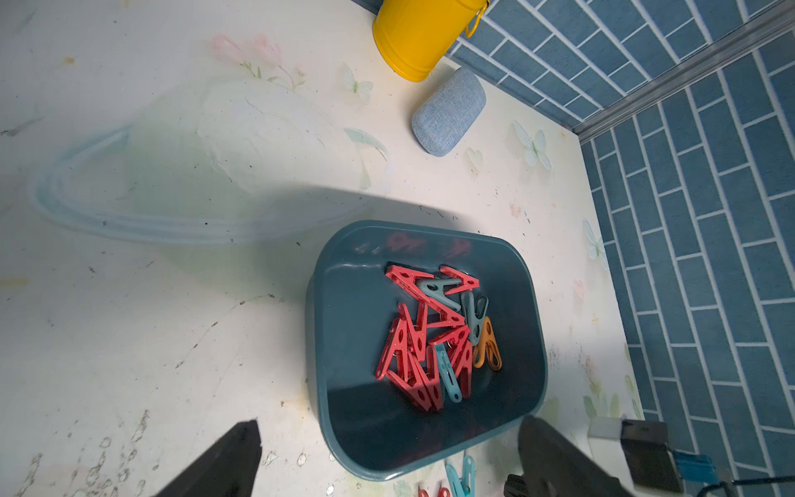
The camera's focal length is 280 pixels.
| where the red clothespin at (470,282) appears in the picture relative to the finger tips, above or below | above |
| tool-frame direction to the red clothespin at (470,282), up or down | down |
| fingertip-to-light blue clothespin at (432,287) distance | 8.4 in |
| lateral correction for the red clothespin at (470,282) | right |
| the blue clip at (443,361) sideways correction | right: 2.1 in |
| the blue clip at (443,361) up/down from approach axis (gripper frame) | down: 4.7 in |
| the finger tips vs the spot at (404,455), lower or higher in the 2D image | higher |
